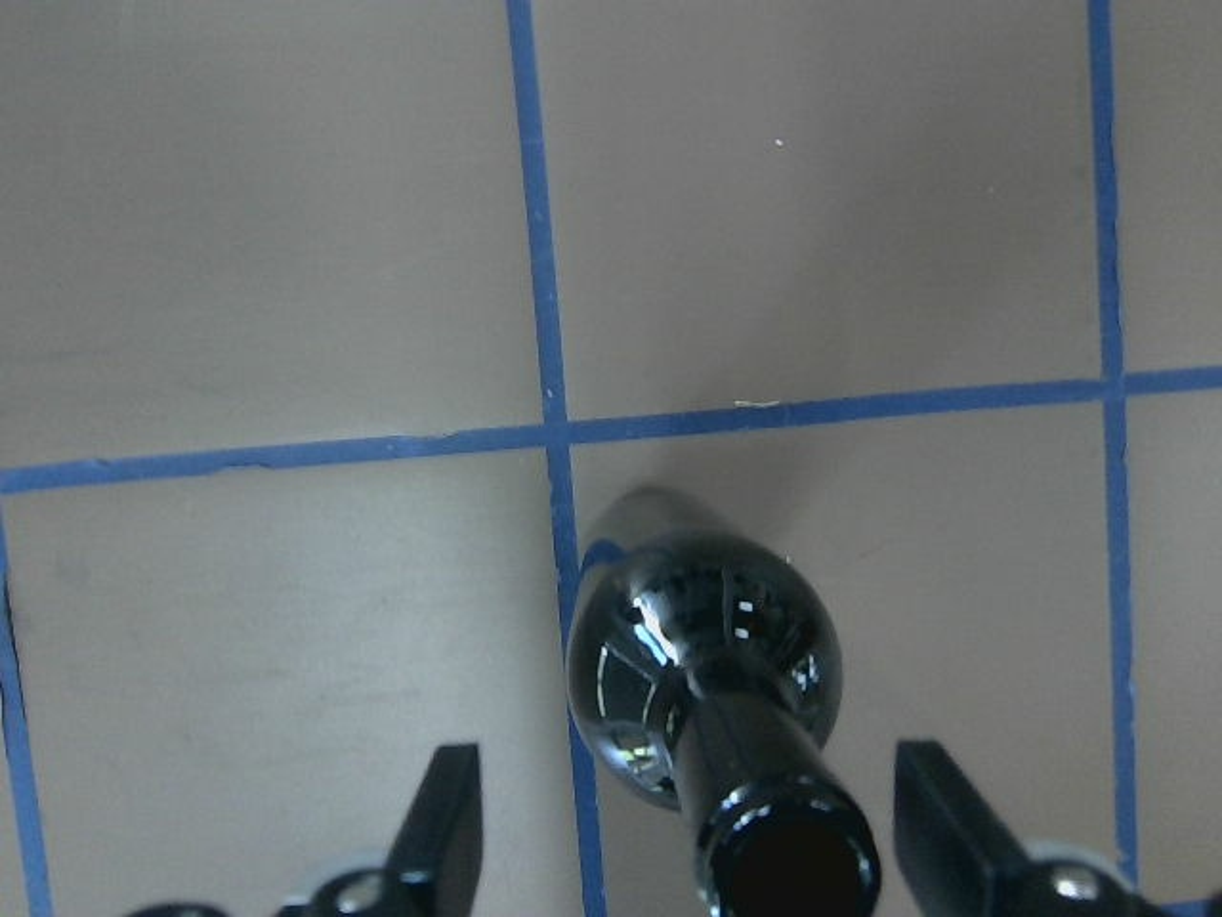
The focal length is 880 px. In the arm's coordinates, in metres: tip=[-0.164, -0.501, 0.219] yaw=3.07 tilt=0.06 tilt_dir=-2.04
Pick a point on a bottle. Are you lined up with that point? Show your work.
Bottle: pixel (701, 640)
Spot straight below the gripper: (684, 779)
Offset right in the image ≈ 0.009 m
Offset up in the image ≈ 0.012 m
Image right, in the arm's axes = (cos(yaw), sin(yaw)) = (cos(3.07), sin(3.07)) = (-0.997, 0.072)
Image up, in the arm's axes = (-sin(yaw), cos(yaw)) = (-0.072, -0.997)
Move = offset right × image right + offset up × image up = 0.009 × (-0.997, 0.072) + 0.012 × (-0.072, -0.997) = (-0.010, -0.011) m
Goal = tip + move = (-0.164, -0.501) + (-0.010, -0.011) = (-0.174, -0.512) m
Distance to move = √((-0.010)² + (-0.011)²) = 0.015 m
Lined up (within 0.02 m)? 0.015 < 0.02, so yes
